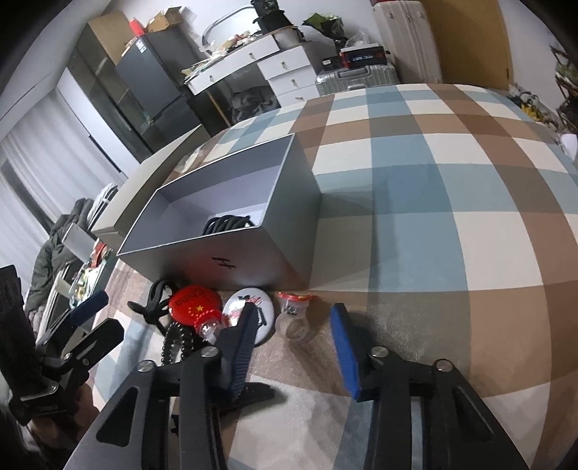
Q: Estimate depth: the spot at (x=194, y=178). (Unit: centimetres)
A: around 20.4 centimetres
Q: Tell me the distance from the viewpoint to the spot at (x=339, y=64). (Unit: centimetres)
A: around 93.6 centimetres
Q: How far does the camera sit from the spot at (x=464, y=166)? (Unit: centimetres)
A: around 15.0 centimetres
Q: Depth reading at the spot at (x=397, y=235)? (Unit: centimetres)
A: around 14.3 centimetres
Q: What's the distance to the spot at (x=238, y=159) from the camera position? (Unit: centimetres)
A: around 17.8 centimetres
Q: What's the depth to the spot at (x=260, y=294)? (Unit: centimetres)
A: around 15.0 centimetres
Q: What's the straight distance from the spot at (x=238, y=159) over to the spot at (x=194, y=178)? (Unit: centimetres)
A: around 6.1 centimetres
Q: Quick sanity check: the spot at (x=186, y=223) more than 10 centimetres out from the camera? (yes/no)
A: yes
